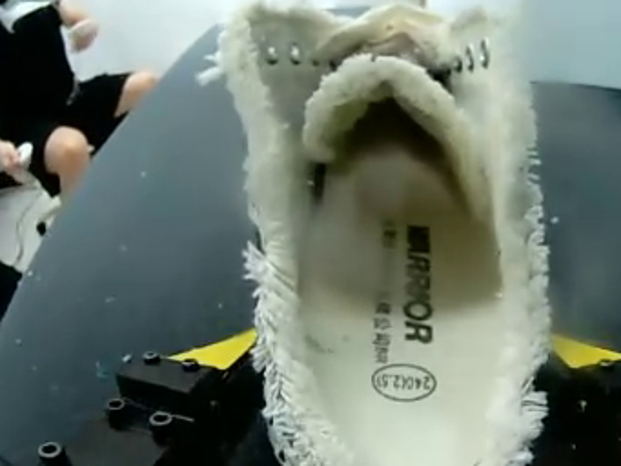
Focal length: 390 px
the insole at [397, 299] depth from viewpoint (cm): 12
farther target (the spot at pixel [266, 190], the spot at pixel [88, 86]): spot at pixel [88, 86]
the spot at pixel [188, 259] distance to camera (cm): 17
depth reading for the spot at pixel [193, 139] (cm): 26
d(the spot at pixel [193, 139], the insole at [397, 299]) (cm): 20
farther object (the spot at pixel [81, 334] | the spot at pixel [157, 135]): spot at pixel [157, 135]
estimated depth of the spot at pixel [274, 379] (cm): 8
